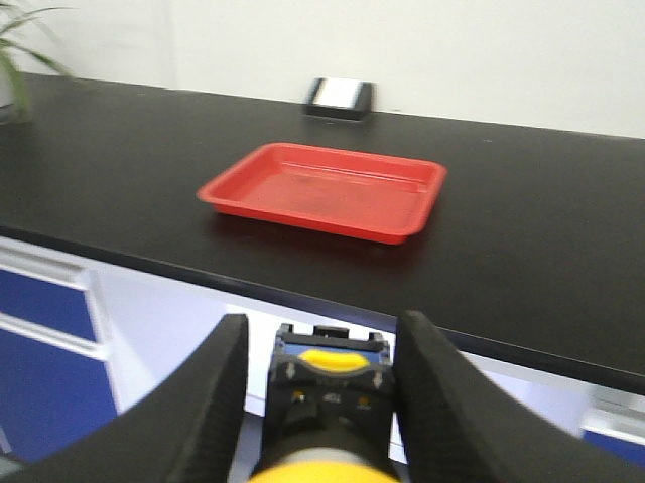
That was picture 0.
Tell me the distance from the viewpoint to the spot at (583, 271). ~0.617 m
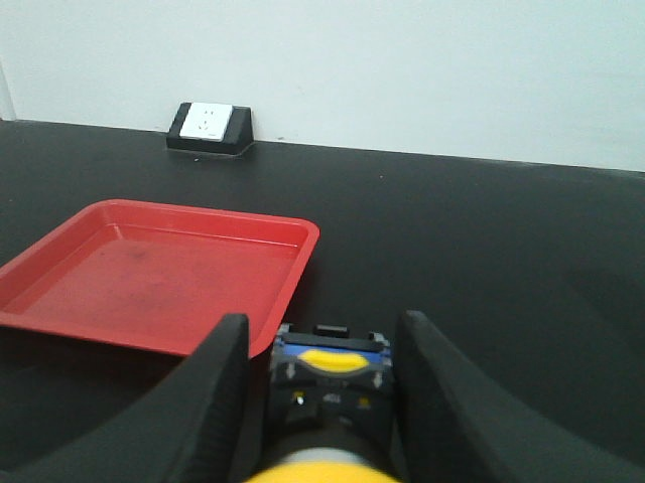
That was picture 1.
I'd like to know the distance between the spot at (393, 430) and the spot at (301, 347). ~0.032 m
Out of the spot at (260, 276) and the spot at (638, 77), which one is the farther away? The spot at (638, 77)
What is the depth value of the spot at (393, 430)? ~0.112 m
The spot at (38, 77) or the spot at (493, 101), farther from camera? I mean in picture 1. The spot at (38, 77)
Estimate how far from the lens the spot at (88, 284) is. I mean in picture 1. ~0.585 m
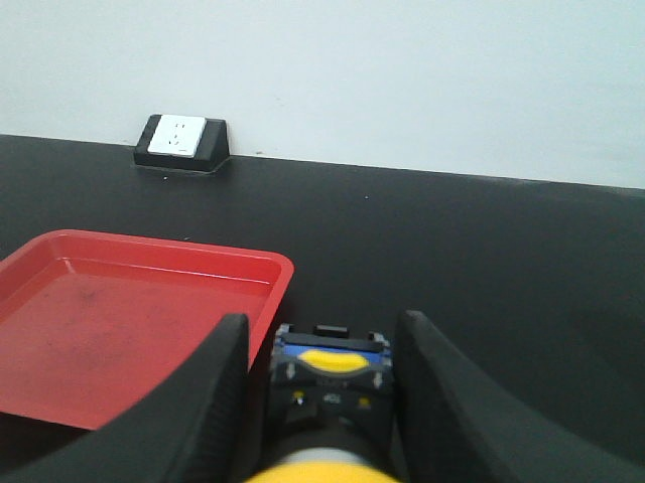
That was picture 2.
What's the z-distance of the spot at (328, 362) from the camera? ~0.102 m
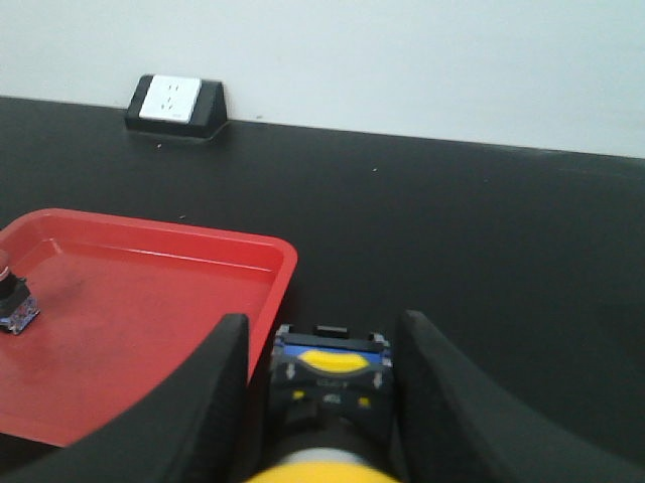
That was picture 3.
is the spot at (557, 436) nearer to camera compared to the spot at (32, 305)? Yes
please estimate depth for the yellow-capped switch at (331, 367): ~0.099 m
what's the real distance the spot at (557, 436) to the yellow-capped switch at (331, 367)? ~0.042 m
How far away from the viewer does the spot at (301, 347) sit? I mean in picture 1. ~0.099 m
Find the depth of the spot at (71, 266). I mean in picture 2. ~0.616 m
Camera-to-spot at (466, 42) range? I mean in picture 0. ~1.078 m
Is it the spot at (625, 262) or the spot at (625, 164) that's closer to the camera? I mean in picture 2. The spot at (625, 262)
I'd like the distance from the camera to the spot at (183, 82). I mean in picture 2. ~0.901 m
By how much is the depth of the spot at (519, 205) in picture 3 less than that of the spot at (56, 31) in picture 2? 0.249 m
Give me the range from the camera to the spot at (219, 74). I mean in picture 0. ~1.339 m
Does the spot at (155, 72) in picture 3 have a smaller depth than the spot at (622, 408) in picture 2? No
